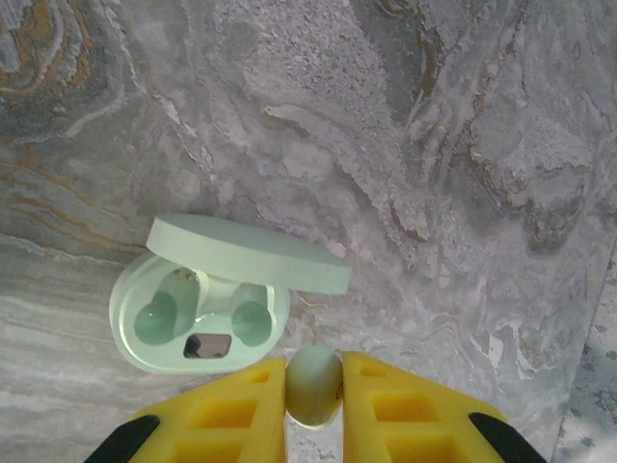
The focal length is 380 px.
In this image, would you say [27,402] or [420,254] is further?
[420,254]

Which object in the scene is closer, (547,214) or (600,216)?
(547,214)

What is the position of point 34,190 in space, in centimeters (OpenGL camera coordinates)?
(-7.4, 1.1, -10.0)

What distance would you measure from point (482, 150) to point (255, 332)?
0.18 metres

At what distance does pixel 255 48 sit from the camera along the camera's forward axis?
0.427 feet

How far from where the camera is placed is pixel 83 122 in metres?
0.10

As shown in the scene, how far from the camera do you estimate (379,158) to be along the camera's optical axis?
0.578 ft

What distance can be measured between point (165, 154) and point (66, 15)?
4.3 centimetres

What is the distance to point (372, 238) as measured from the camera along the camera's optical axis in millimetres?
184

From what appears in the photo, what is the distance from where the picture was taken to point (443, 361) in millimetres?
247

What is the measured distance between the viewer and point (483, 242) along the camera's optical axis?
24.9 cm

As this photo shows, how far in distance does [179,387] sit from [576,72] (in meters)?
0.34

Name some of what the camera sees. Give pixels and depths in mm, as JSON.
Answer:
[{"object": "small pale whitish-green earbud", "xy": [315, 385], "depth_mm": 86}, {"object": "pale green charging case", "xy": [198, 323], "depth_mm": 117}]

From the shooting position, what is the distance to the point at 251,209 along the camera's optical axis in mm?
141

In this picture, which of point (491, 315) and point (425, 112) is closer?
point (425, 112)

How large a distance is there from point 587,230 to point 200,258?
41.1 centimetres

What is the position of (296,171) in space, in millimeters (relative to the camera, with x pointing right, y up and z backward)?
(-5, 24, -150)

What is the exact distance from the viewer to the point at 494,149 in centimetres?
23.5
